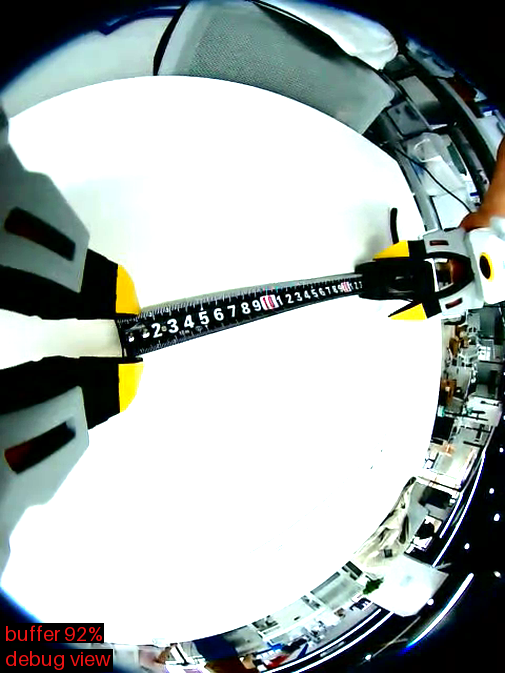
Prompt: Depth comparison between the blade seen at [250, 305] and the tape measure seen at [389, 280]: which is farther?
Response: the tape measure

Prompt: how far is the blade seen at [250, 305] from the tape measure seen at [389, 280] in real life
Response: 156 mm

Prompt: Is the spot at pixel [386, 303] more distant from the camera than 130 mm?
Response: yes

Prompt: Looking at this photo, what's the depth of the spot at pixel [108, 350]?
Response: 118 mm

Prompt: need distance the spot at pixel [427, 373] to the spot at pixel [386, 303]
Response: 331 mm

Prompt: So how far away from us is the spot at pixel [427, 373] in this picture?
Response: 418 mm

